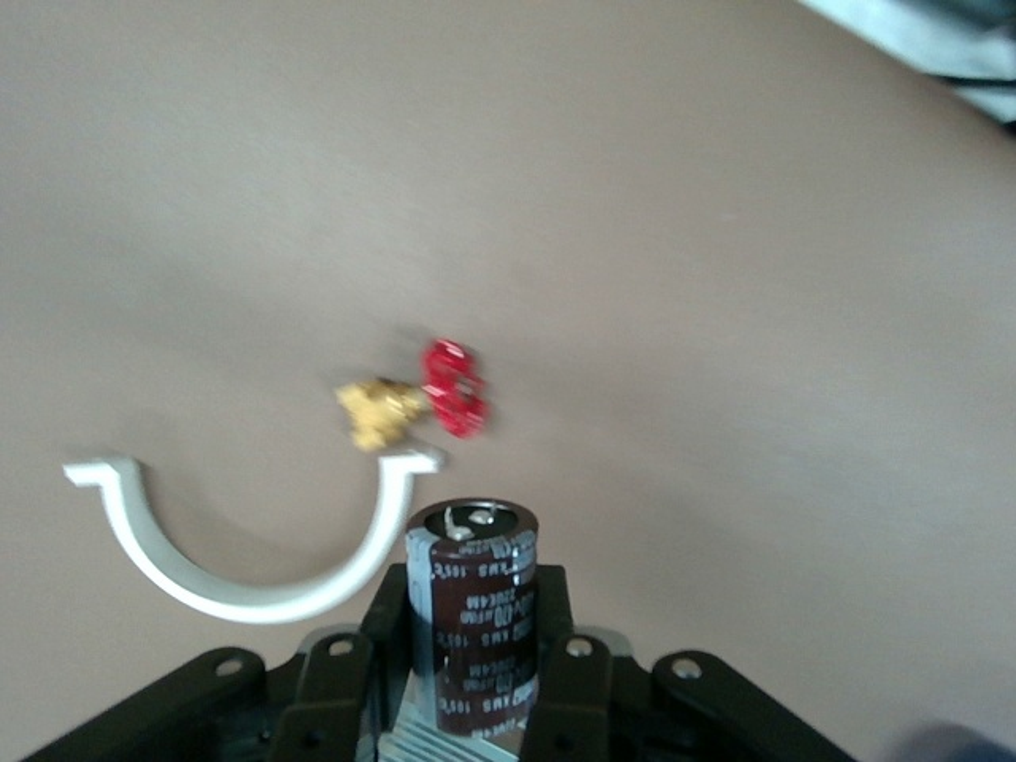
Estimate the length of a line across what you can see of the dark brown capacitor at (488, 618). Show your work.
Real span ~ 2.6 cm
Edge pixels: (416, 618), (535, 618)
Span in the image = 535 - 416 = 119 px
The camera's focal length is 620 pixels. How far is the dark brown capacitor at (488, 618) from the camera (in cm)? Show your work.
Depth = focal length * real span / span in the image = 620 * 2.6 / 119 = 13.5 cm
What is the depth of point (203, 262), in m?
0.34
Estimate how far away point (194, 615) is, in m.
0.36
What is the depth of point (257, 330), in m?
0.34
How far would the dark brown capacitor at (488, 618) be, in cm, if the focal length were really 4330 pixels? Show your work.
Depth = focal length * real span / span in the image = 4330 * 2.6 / 119 = 94.6 cm
